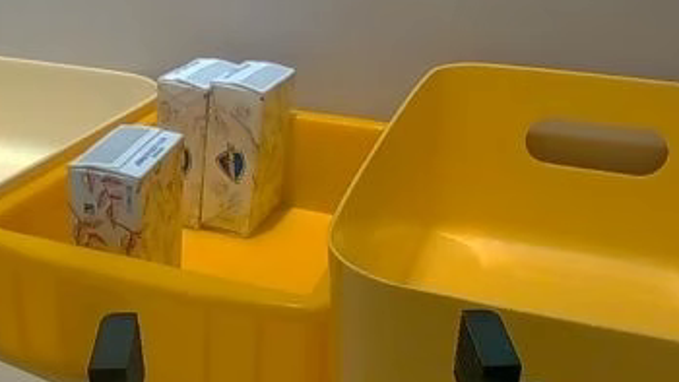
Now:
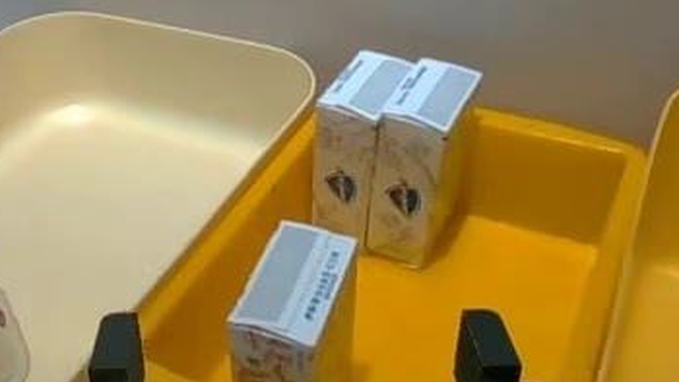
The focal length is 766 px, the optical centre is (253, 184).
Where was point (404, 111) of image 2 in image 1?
[230, 81]
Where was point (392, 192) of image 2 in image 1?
[221, 159]
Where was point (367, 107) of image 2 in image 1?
[200, 80]
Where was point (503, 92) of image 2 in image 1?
[315, 97]
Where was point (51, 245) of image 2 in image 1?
out of view
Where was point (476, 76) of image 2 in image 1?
[289, 71]
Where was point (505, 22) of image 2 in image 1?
[313, 34]
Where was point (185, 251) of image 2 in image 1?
[35, 164]
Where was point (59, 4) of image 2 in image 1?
out of view
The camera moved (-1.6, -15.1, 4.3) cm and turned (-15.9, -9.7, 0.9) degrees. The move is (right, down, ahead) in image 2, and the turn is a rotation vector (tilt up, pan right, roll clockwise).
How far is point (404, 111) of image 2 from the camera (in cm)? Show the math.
In image 1: (230, 81)
Lens distortion: small
Without the rotation = (230, 81) rotated by (15.9, 9.7, -0.9) degrees = (361, -153)
Shift in y = -153 - 111 = -264 px
Pixels from centre = -153 - 184 = -337 px
Depth = (focal length * move down - pixels from centre * move ahead) / shift = (766 * (-15.1) - (-337) * 4.3) / (-264) = (-11566.6 - (-1449.1)) / (-264) = -10117.5 / (-264) = 38.3 cm
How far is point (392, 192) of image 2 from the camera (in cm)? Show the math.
In image 1: (221, 159)
Lens distortion: small
Without the rotation = (221, 159) rotated by (15.9, 9.7, -0.9) degrees = (352, -64)
Shift in y = -64 - 192 = -256 px
Pixels from centre = -64 - 184 = -248 px
Depth = (focal length * move down - pixels from centre * move ahead) / shift = (766 * (-15.1) - (-248) * 4.3) / (-256) = (-11566.6 - (-1066.4)) / (-256) = -10500.2 / (-256) = 41.0 cm
